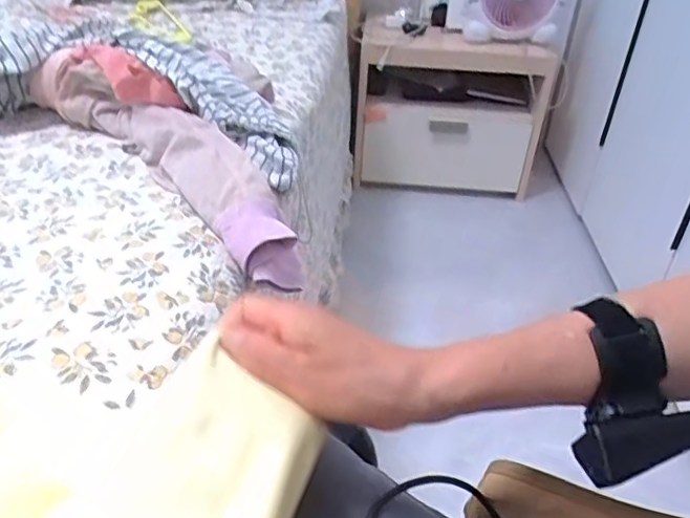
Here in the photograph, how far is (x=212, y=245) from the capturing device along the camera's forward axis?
54.2 cm

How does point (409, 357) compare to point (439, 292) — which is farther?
point (439, 292)

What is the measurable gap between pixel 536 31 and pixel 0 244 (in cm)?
105.2

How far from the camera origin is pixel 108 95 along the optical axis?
69.1 centimetres

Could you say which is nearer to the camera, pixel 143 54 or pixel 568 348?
pixel 568 348

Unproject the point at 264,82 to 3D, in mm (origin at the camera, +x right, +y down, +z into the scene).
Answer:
(-101, -222, 750)

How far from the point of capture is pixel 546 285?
145.6 cm

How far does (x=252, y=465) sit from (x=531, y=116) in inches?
52.57

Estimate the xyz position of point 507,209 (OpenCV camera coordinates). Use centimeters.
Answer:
(41.0, -12.6, 151.0)

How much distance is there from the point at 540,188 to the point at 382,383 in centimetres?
145.1

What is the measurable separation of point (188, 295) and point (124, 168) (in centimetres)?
23.4

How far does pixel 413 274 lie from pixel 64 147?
3.162 feet

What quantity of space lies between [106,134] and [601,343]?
61.0 centimetres

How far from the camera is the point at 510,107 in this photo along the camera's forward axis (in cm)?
143.0

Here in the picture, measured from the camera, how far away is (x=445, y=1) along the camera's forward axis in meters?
1.264

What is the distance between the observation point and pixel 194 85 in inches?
25.49

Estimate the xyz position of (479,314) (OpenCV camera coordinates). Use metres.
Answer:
(0.338, 0.138, 1.497)

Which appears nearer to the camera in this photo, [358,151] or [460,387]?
[460,387]

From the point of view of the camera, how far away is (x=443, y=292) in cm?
149.6

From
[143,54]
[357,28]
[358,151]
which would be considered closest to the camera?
[143,54]

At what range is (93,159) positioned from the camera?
65.9 centimetres

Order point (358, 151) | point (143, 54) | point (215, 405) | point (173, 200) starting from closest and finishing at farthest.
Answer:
point (215, 405) → point (173, 200) → point (143, 54) → point (358, 151)

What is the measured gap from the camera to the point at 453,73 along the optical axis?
1.391 meters
